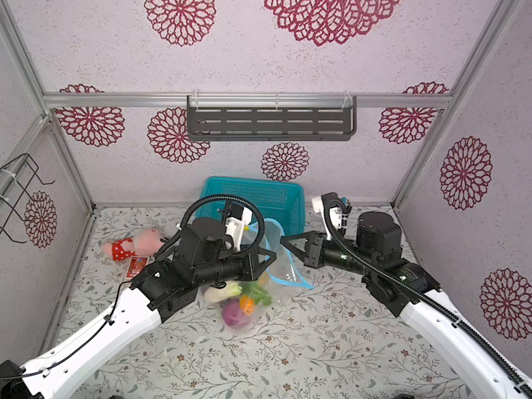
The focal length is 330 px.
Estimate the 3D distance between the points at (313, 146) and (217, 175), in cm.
34.7
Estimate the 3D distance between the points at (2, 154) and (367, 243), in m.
0.864
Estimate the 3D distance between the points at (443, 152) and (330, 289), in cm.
56.5
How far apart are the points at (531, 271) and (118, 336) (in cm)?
88.5
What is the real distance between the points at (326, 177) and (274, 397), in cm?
76.9
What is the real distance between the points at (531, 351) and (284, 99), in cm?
86.4
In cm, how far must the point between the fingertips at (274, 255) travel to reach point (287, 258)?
3.9
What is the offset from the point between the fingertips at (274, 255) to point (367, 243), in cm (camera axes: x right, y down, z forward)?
14.4, -2.8, -11.5
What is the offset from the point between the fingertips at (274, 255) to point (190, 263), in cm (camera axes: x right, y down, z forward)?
-15.3, 0.2, -16.2
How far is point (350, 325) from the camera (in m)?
0.929
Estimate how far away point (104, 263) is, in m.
1.072
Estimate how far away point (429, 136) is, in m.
1.044
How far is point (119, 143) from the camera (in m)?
1.069
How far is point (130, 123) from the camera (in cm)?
101.9
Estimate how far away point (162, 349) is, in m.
0.886
